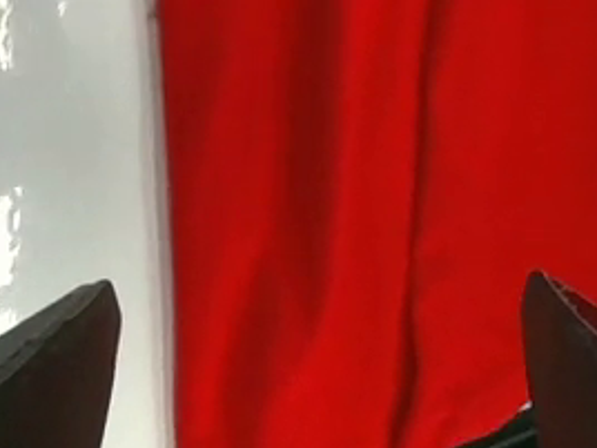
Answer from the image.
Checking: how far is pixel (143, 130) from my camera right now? 0.193 m, roughly.
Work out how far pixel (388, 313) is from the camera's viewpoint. I'd say 0.248 m.
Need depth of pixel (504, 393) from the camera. 0.286 m.
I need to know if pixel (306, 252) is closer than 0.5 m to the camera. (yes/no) yes
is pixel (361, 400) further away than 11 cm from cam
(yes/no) yes
